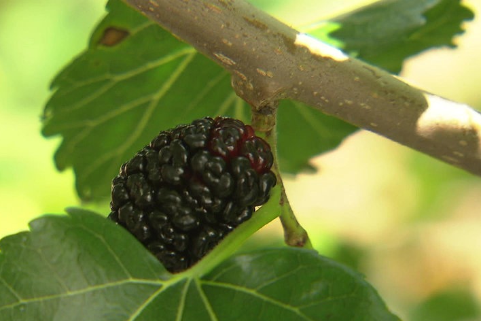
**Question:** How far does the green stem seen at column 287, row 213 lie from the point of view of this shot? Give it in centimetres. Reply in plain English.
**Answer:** It's 13.4 cm away.

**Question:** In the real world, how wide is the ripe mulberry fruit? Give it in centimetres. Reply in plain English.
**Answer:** Looks like 1.4 cm.

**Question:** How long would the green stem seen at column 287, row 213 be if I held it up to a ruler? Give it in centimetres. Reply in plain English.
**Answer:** I'd say 1.7 cm.

